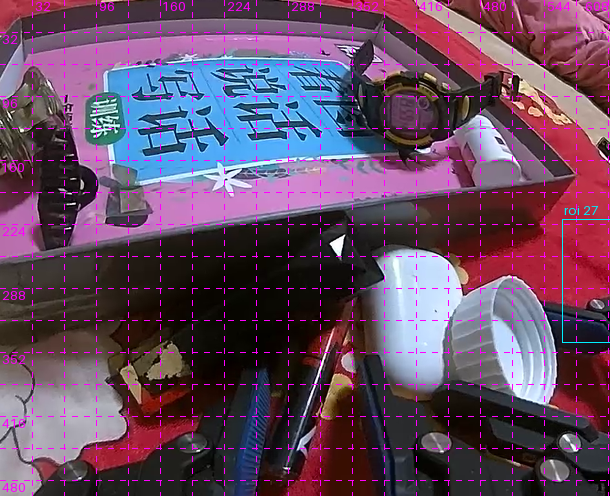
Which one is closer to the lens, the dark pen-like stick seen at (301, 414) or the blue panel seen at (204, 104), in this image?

dark pen-like stick

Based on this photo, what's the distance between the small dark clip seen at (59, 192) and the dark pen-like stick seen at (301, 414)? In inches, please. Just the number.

4.1

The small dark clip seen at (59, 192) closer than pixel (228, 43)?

Yes

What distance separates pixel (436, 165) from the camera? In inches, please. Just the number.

8.1

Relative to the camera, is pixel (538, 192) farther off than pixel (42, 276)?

Yes

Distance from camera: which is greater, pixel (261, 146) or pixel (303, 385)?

pixel (261, 146)

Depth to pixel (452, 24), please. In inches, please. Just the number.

22.4

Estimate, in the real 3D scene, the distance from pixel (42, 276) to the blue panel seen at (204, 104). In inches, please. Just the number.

5.3

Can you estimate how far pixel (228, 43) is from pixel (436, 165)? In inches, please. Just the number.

6.7

